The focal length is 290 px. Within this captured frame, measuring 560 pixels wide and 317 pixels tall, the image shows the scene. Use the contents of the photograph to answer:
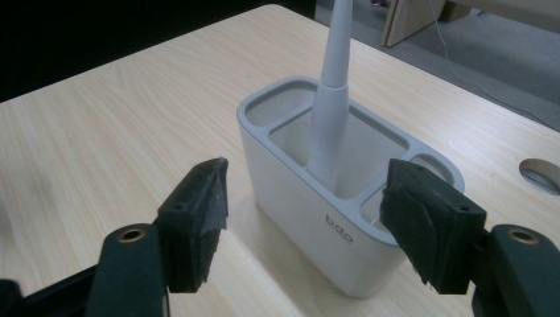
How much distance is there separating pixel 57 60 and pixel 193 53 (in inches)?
9.94

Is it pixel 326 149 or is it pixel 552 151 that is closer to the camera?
pixel 326 149

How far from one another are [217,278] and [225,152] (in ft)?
0.46

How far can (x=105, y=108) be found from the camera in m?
0.38

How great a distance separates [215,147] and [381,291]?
0.22 m

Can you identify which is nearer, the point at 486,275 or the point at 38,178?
the point at 486,275

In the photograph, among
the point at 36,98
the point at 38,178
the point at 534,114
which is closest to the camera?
the point at 38,178

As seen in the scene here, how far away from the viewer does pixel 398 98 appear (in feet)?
1.27

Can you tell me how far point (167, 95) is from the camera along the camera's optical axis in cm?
39.7

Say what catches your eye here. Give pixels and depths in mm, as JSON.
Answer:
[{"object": "brush handle", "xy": [330, 112], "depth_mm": 171}, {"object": "caddy", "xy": [297, 204], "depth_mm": 193}]

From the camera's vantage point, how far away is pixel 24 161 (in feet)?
1.06

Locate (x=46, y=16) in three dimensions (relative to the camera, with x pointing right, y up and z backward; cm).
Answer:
(-38.5, 23.5, -47.3)

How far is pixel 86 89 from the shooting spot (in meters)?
0.41

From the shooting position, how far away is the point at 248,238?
263 mm

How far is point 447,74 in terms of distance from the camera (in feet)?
4.72

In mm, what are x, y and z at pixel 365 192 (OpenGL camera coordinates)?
(48, -19, -161)

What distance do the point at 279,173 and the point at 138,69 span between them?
362 mm

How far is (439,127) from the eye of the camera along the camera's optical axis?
0.35 metres
